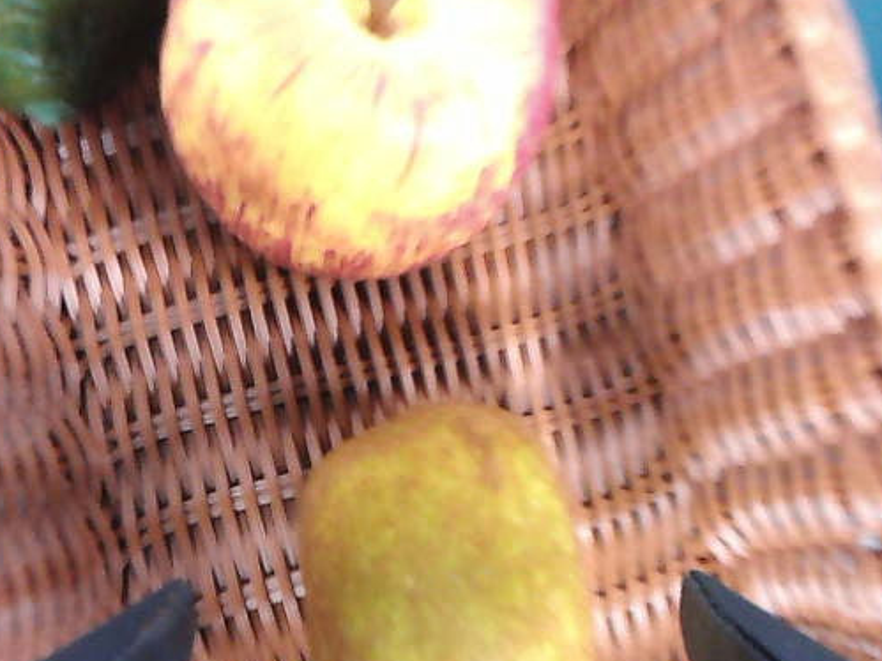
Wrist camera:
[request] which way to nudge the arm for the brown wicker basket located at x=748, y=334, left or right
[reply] To bring the tool in line with the brown wicker basket located at x=748, y=334, nudge it right.
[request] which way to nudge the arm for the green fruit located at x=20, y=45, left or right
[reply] To bring the tool in line with the green fruit located at x=20, y=45, nudge it left.
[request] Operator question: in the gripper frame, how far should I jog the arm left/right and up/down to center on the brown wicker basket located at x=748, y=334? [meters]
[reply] To center the brown wicker basket located at x=748, y=334 on the tool axis, the gripper moves 0.064 m right and 0.025 m up.
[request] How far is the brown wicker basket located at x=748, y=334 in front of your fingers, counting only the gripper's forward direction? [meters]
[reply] In the pointing direction, the distance still to close between the jaws and the brown wicker basket located at x=748, y=334 is 0.060 m.
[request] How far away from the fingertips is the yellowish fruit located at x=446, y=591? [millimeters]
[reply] The gap from the gripper tips to the yellowish fruit located at x=446, y=591 is around 17 mm.
